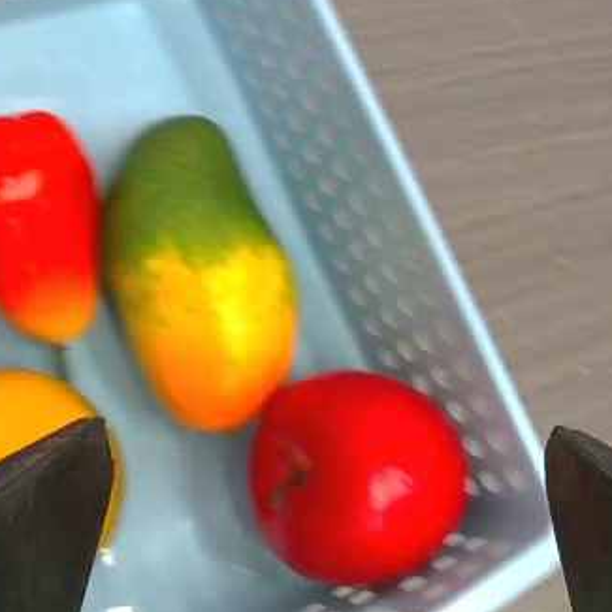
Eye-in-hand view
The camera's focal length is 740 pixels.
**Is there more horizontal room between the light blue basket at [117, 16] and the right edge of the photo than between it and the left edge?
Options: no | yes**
yes

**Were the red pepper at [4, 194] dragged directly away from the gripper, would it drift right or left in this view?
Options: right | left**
left

